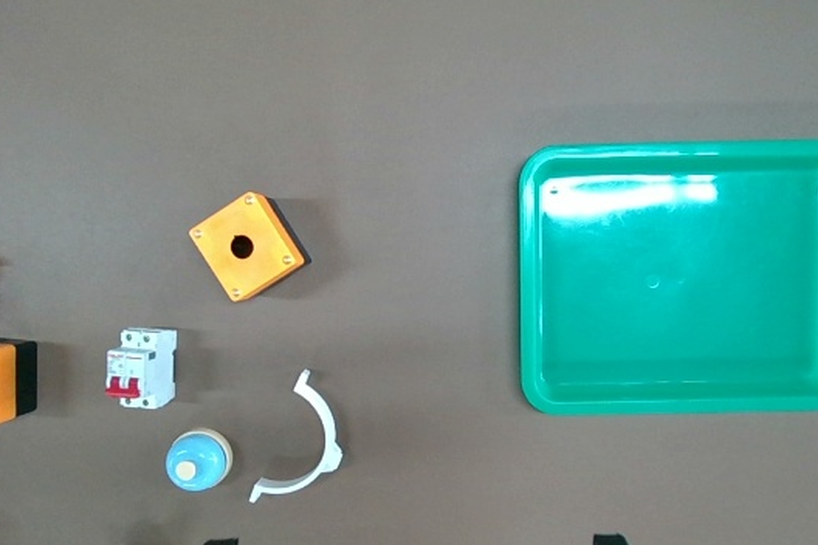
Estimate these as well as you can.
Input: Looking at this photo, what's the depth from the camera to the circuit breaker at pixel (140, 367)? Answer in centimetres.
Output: Maybe 56.8 cm.
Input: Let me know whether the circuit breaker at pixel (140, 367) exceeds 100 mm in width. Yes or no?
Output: No.
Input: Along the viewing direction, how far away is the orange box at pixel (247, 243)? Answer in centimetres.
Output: The camera is 56.1 cm from the orange box at pixel (247, 243).
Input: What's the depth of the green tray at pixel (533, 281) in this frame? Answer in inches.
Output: Depth: 23.1 in.
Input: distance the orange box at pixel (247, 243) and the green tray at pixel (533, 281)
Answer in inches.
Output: Roughly 10.8 in in a straight line.
